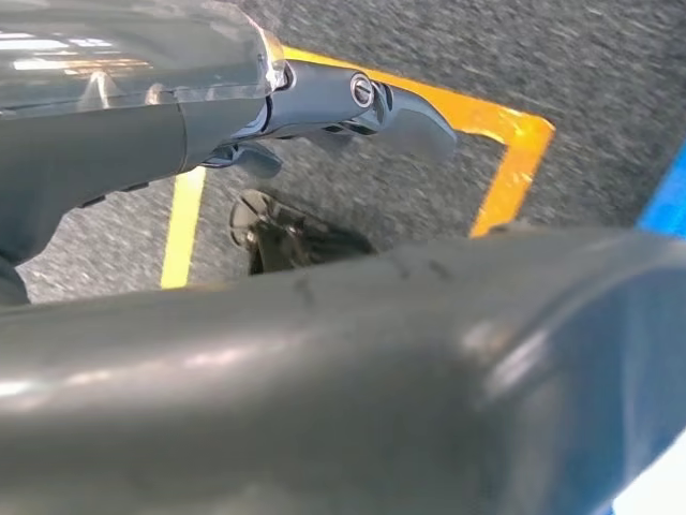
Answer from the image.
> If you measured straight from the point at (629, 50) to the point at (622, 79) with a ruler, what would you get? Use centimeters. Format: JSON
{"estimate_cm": 0.9}
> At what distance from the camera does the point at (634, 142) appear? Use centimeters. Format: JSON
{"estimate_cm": 15.8}
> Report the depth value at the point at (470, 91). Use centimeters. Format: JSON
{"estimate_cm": 16.4}
